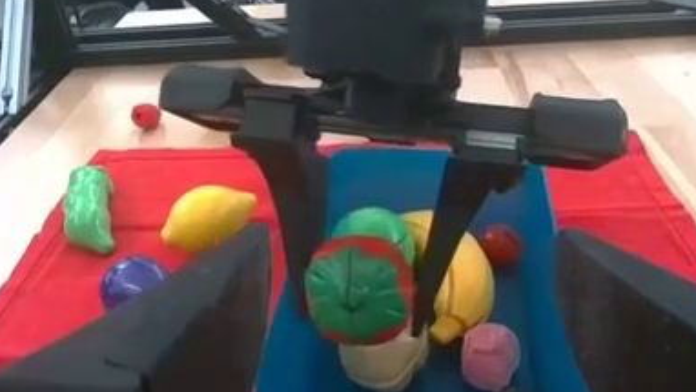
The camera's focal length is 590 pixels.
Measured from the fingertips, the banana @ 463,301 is 20.4 cm away.
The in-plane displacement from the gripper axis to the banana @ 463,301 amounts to 4.2 cm to the right and 11.4 cm down.
